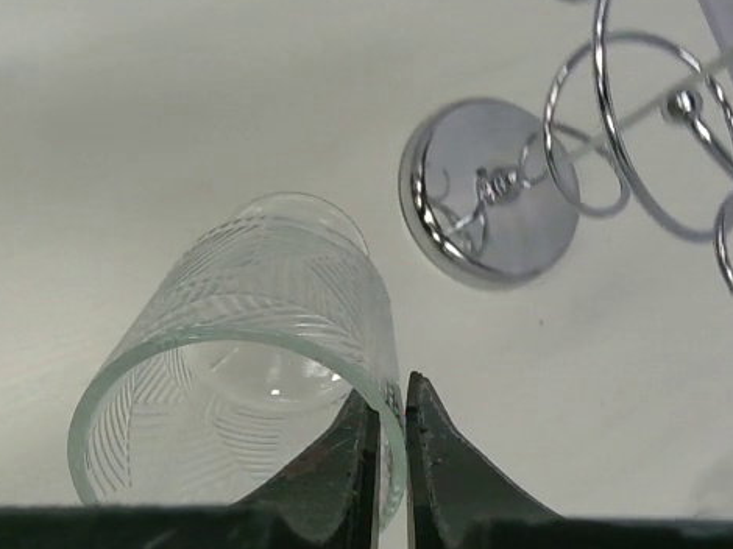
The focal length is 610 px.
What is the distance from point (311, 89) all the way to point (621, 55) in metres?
0.29

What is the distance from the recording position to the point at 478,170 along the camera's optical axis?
0.45 meters

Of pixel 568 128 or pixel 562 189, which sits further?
pixel 568 128

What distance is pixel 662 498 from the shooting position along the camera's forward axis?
46.4 centimetres

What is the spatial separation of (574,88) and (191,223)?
13.34 inches

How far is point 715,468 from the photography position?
1.591 feet

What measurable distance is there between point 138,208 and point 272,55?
0.14m

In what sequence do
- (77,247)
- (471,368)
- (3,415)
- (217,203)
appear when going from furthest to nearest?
(471,368), (217,203), (77,247), (3,415)

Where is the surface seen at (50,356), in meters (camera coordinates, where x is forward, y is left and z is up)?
(0.363, 0.182, -0.048)

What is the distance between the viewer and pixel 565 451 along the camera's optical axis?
0.45 metres

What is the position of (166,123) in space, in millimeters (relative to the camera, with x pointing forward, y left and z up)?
(409, 129, 97)

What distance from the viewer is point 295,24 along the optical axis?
1.480 feet

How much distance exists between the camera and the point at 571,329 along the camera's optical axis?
47.0cm

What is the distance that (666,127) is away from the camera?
0.54 metres

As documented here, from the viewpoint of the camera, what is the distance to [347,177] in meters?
0.44

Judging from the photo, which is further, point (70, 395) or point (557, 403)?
point (557, 403)

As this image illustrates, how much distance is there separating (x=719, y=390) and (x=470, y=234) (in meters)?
0.27

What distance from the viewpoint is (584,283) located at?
0.48 metres

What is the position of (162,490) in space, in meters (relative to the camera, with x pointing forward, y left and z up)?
(0.147, 0.049, -0.052)

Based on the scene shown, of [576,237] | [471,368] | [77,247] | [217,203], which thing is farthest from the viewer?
[576,237]

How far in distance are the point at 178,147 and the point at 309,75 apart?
0.11 m

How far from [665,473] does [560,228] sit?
218 millimetres

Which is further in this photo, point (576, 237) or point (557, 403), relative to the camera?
point (576, 237)
